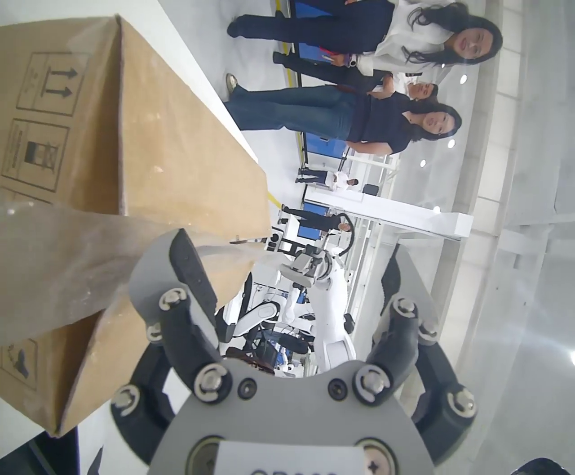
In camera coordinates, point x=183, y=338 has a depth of 70 millimetres.
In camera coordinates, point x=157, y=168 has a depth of 121 millimetres.
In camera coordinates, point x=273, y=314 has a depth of 2106 millimetres.
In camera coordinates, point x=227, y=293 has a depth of 337 millimetres.
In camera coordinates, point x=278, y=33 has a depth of 1310 millimetres.
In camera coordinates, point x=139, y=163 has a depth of 109 millimetres.
